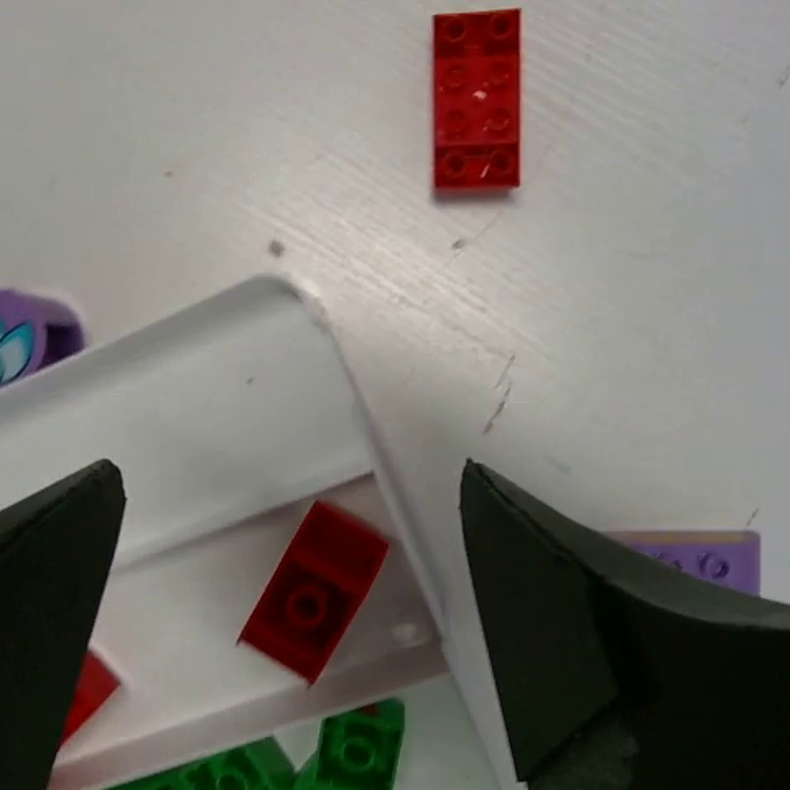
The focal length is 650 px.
Question: Counting objects from the left edge of the photo, would the red lego at 320,585 be counted before the lilac brick at 721,558?
Answer: yes

Question: If you numbered the red lego at 320,585 and the lilac brick at 721,558 from left to right, which would get number 1: the lilac brick at 721,558 or the red lego at 320,585?
Answer: the red lego

